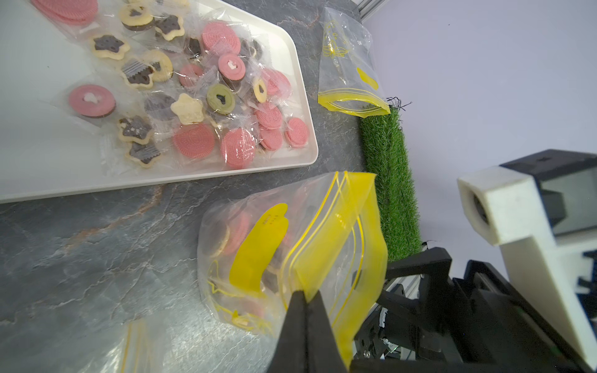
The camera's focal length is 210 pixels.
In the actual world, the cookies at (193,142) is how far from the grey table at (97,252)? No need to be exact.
0.13 metres
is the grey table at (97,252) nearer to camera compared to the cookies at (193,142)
Yes
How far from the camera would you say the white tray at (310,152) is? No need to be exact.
0.36 metres
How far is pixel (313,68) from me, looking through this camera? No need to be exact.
0.43 metres
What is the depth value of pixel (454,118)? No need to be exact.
0.56 metres
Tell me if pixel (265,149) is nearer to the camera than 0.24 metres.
No
